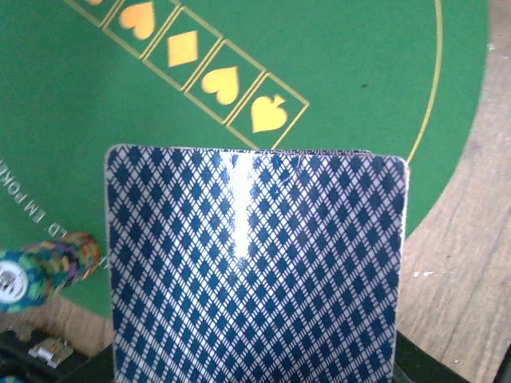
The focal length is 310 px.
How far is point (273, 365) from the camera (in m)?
0.062
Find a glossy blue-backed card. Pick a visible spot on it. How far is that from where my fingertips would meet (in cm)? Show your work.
Where the fingertips would meet: at (260, 308), depth ≈ 9.5 cm
Glossy blue-backed card: at (256, 259), depth ≈ 6.1 cm
Forward = object depth − fingertip depth = 6.1 − 9.5 = -3.4 cm
Right of the fingertips ≈ -0.1 cm
Down from the fingertips ≈ -2.2 cm
Straight-line distance = √(forward² + right² + down²) = √((-3.4)² + (-0.1)² + (-2.2)²) = 4.1 cm
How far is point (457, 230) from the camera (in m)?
0.253
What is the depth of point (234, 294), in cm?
6.1
